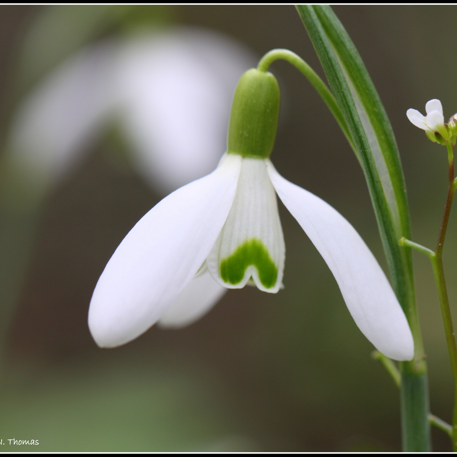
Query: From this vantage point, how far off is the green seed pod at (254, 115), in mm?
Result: 66
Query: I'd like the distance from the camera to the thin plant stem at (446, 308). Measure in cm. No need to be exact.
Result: 6
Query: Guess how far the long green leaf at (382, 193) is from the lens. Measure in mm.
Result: 60
